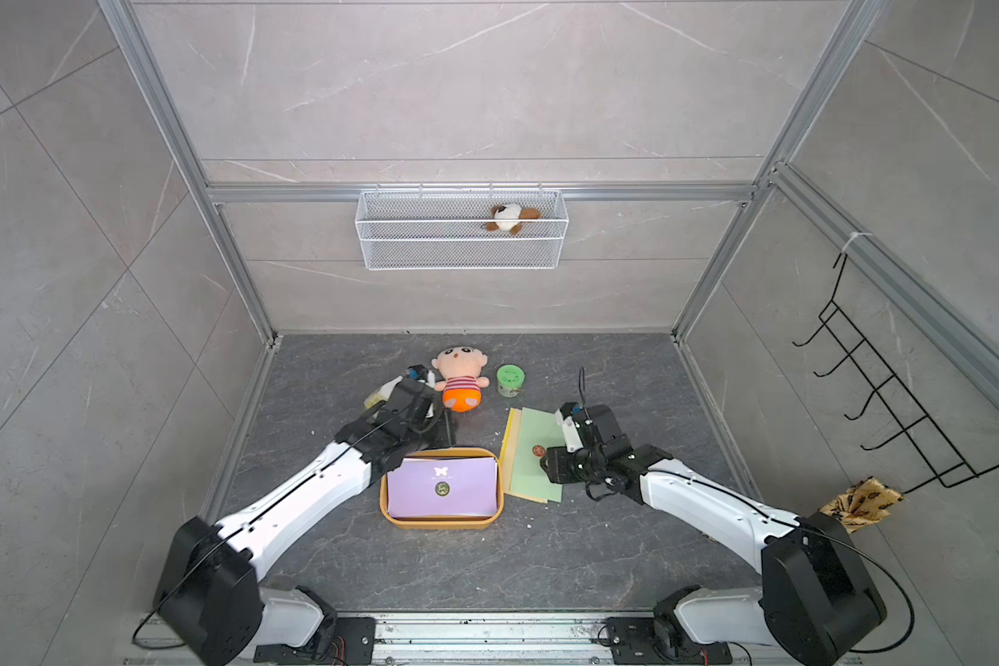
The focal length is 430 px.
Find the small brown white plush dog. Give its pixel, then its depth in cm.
(509, 217), 88.3 cm
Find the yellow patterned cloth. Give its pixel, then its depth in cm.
(864, 502), 67.0 cm
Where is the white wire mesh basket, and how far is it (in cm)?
(491, 229), 90.0 cm
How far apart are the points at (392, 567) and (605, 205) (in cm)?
89.2
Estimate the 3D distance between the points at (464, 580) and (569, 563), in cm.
20.6
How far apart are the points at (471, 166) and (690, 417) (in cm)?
78.0
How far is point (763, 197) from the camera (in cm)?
92.9
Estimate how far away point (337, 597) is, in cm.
80.1
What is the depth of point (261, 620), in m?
0.460
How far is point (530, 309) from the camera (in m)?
1.211
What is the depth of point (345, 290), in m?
1.160
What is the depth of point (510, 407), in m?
1.063
